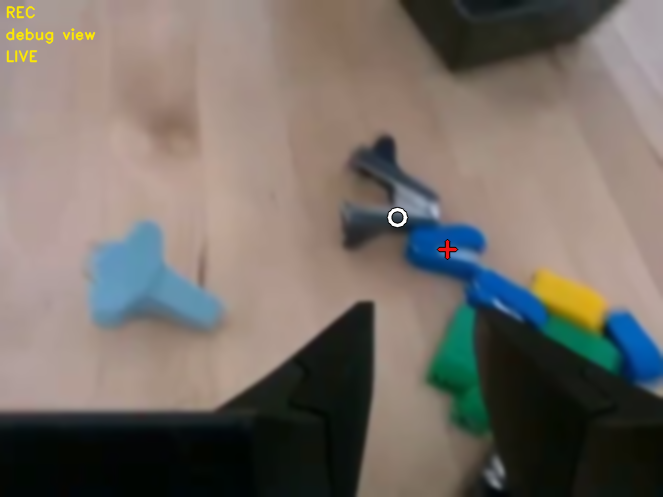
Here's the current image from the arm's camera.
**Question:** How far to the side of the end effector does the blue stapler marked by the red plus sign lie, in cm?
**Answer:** right by 1.8 cm

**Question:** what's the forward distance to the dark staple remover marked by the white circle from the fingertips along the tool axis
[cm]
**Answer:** 11.6 cm

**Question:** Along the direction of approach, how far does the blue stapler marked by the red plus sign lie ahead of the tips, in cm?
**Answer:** 11.3 cm

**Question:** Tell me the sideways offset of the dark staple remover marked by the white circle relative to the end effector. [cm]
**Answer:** left by 0.6 cm

